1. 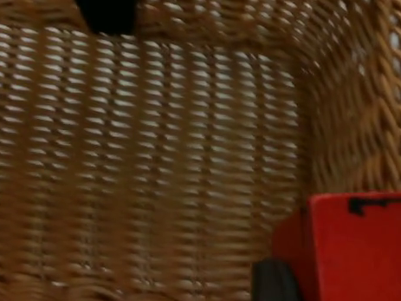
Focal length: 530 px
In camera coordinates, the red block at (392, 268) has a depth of 0.087 m.
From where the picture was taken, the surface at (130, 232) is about 0.254 m away.
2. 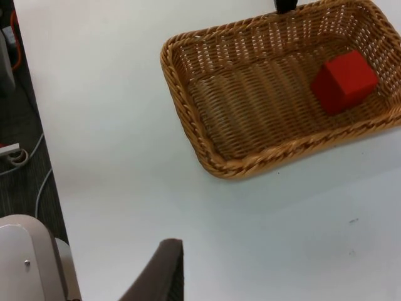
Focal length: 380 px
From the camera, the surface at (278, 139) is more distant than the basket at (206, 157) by 0.066 m.
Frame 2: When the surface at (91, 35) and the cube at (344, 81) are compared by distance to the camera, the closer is the cube at (344, 81).
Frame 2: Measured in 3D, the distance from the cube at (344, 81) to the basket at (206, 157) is 0.187 m.
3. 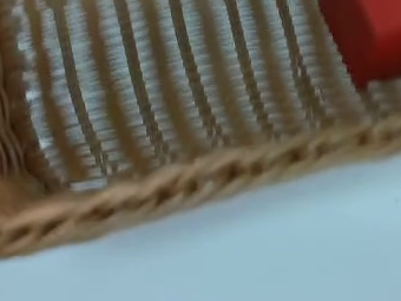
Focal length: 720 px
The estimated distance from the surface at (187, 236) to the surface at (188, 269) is 0.021 m.
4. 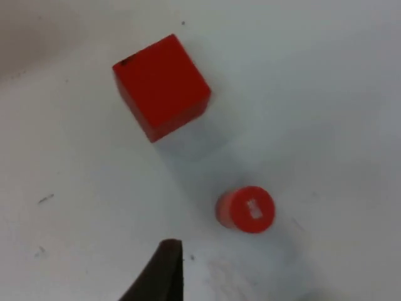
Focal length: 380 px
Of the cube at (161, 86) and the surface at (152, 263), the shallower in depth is the surface at (152, 263).
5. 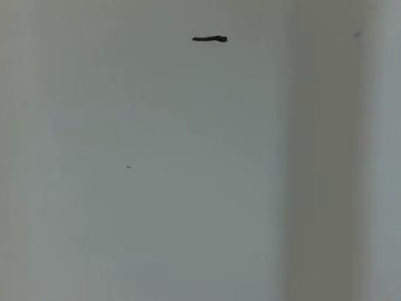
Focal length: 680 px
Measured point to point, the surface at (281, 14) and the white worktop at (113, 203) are 0.098 m apart.
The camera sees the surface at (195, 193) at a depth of 0.270 m.
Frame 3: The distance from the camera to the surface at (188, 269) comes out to 0.436 m.
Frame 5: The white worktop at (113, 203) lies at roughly 0.255 m from the camera.
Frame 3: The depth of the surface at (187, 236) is 0.444 m.
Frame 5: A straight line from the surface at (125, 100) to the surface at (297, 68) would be 0.074 m long.
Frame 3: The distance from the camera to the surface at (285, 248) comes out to 0.440 m.
